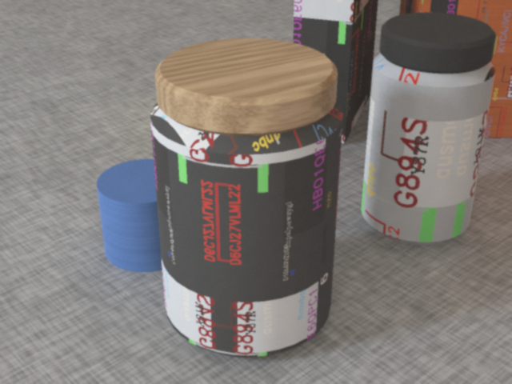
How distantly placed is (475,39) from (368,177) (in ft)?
0.304

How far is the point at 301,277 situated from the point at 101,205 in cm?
12.3

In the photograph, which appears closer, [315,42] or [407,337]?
[407,337]

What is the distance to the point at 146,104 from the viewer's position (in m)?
0.568

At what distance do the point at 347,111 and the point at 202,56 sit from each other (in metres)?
0.216

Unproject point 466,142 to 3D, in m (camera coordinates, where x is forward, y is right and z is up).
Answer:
(0.364, 0.105, 0.025)

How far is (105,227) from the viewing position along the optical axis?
0.374 m

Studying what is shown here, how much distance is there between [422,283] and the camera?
368mm

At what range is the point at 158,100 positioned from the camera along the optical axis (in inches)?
11.24

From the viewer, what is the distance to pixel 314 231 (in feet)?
0.965

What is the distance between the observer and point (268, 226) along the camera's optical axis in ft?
0.921

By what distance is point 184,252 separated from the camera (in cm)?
29.7

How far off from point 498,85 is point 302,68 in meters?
0.256

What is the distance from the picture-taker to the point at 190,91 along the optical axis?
265 mm

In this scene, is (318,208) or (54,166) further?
(54,166)

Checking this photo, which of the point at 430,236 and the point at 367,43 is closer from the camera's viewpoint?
the point at 430,236

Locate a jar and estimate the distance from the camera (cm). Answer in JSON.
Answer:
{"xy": [426, 126], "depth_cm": 35.7}

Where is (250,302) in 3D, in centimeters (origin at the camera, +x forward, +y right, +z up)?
(29.8, -0.2, -4.5)
